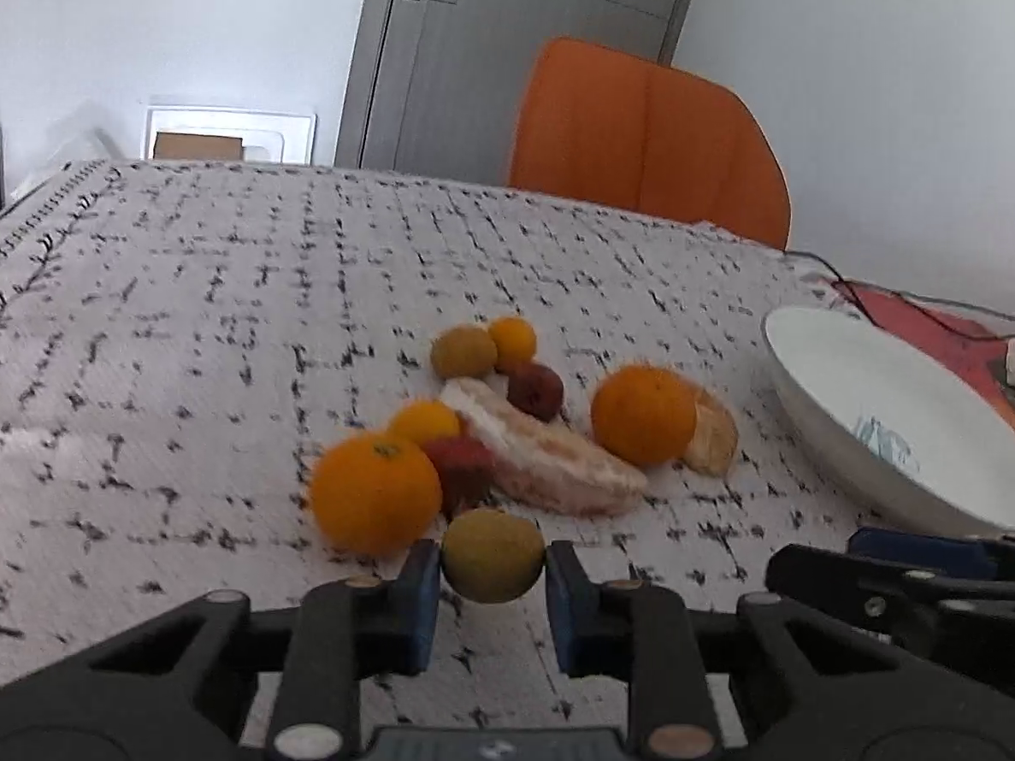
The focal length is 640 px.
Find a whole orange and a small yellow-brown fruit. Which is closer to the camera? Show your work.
Whole orange: pixel (375, 488), depth ≈ 17.6 cm
Small yellow-brown fruit: pixel (490, 550), depth ≈ 14.1 cm
Comparison: 14.1 < 17.6
Closer: small yellow-brown fruit
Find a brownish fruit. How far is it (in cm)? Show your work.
Position in the image: (533, 387)
Edge pixels: (509, 377), (563, 402)
Size in pixels = √((563 - 509)² + (402 - 377)²) = 60 px
Real size ≈ 2.4 cm
Distance from the camera = focal length · real size / size in pixels = 640 · 2.4 / 60 = 25.6 cm
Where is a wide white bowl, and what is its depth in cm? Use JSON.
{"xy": [894, 422], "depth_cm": 34.6}
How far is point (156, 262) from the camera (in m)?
0.30
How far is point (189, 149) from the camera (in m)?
1.44
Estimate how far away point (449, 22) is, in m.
1.45
